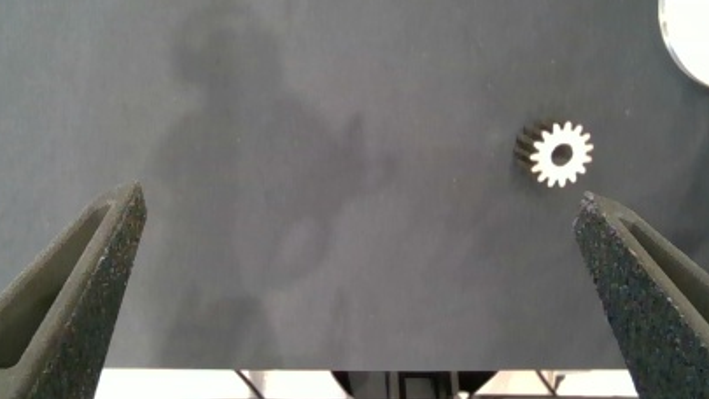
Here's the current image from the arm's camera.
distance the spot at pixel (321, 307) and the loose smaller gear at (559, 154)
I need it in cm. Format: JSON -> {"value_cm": 18.9}
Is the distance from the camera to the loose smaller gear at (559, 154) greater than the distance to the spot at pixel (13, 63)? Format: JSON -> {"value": true}
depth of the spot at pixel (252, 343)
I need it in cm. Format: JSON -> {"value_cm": 39.9}
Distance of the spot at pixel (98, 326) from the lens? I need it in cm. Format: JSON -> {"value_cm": 9.4}
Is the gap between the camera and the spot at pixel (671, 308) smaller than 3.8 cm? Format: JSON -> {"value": false}
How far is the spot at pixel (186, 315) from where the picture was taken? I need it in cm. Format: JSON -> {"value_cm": 38.5}
